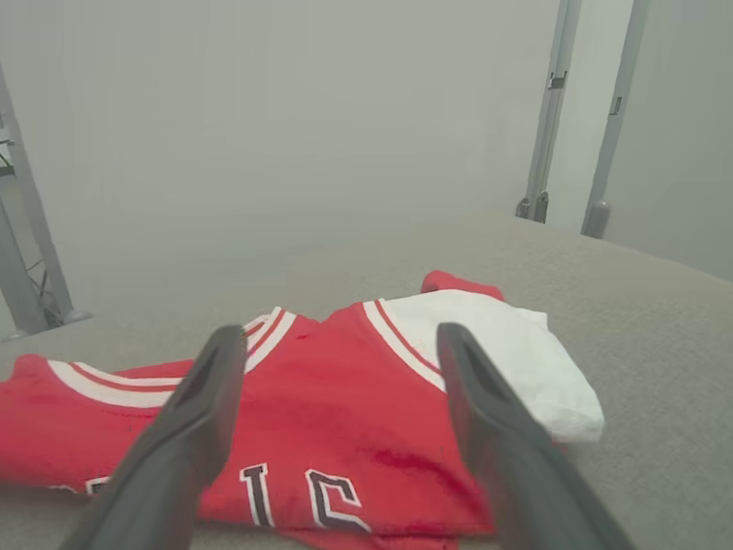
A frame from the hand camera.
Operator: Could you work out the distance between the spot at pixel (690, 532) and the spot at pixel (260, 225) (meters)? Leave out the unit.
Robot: 0.671
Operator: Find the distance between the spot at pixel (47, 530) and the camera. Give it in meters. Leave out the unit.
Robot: 0.199
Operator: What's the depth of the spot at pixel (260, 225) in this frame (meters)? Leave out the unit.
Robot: 0.769
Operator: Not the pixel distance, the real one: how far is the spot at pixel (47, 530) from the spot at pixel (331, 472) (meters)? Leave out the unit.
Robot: 0.131
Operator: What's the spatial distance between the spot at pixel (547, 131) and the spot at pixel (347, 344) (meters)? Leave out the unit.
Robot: 0.999
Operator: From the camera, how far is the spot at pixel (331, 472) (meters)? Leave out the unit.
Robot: 0.210
